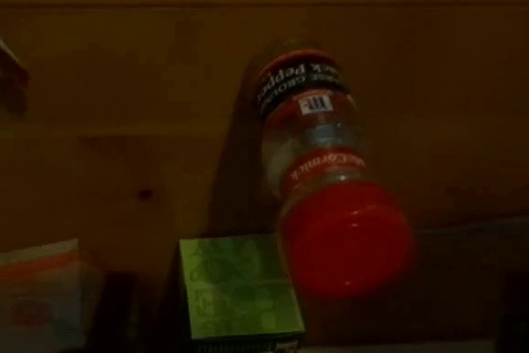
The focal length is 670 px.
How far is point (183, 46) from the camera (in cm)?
35.6
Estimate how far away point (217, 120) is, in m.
0.393
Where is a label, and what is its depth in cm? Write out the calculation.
Position in the image: (302, 72)
Edge pixels: (253, 94), (335, 66)
Size in pixels = √((335 − 253)² + (94 − 66)²) = 87 px
Physical size ≈ 4.5 cm
Depth = focal length × physical size ÷ size in pixels = 670 × 4.5 ÷ 87 = 34.7 cm
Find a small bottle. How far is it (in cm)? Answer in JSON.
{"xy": [347, 239], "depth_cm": 26.8}
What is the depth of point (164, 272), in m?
0.483
